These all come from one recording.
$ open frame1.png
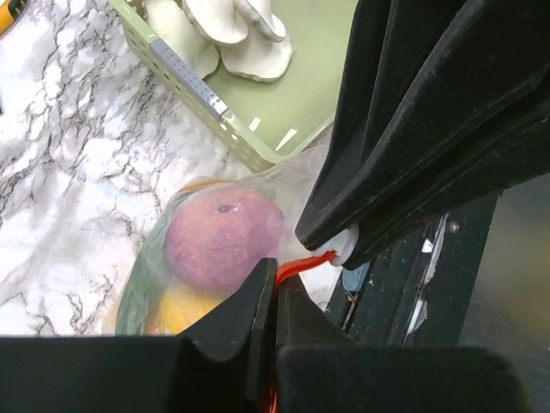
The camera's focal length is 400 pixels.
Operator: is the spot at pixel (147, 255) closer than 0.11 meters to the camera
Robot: no
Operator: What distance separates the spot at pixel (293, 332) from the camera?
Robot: 0.082 meters
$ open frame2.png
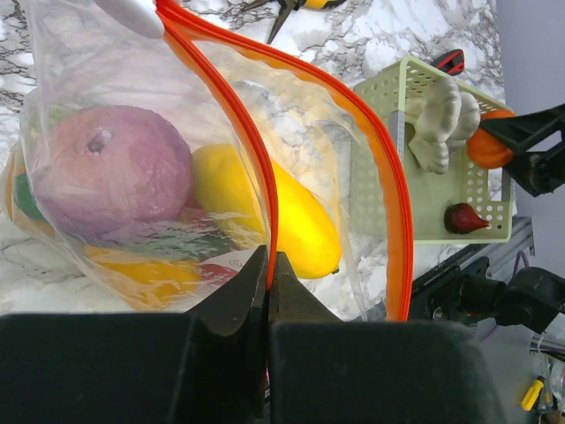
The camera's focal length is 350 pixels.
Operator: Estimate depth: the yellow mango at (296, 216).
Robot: 0.213 meters
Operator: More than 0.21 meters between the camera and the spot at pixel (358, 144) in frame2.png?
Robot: yes
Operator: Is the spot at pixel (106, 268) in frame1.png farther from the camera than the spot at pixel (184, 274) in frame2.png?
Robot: yes
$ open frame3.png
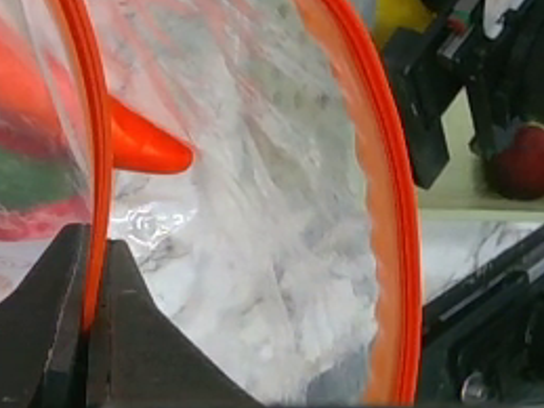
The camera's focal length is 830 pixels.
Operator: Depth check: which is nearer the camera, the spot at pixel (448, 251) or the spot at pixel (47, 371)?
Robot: the spot at pixel (47, 371)
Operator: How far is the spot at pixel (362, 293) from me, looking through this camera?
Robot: 0.516 meters
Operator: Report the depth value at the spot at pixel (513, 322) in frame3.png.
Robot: 0.629 meters
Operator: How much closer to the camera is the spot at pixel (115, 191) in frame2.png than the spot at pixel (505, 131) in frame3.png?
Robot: 0.201 meters
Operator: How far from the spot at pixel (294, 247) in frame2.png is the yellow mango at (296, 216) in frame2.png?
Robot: 0.019 meters
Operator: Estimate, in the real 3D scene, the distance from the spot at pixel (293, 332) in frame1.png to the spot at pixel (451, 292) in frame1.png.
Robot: 0.403 meters
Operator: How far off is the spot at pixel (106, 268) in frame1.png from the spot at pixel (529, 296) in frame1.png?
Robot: 0.468 meters
